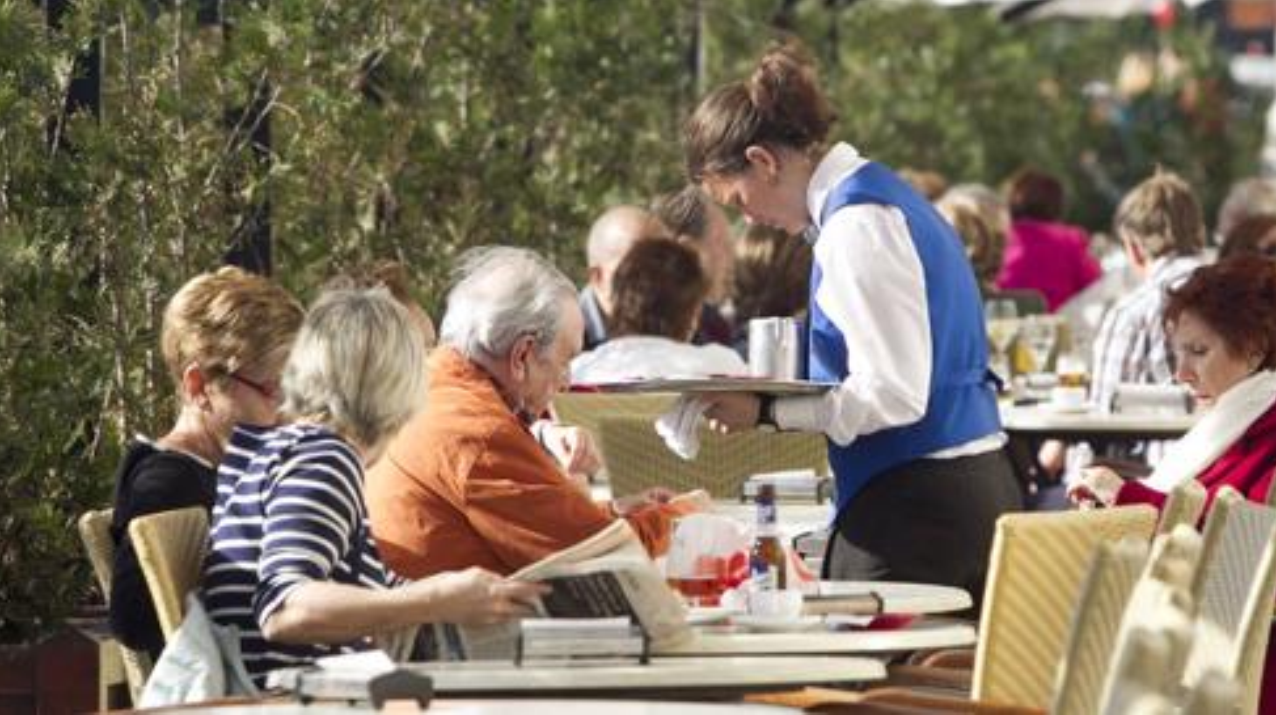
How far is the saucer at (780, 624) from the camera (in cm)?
1081.8
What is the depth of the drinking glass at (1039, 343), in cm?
2213.8
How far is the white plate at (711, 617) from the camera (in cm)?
1089.4
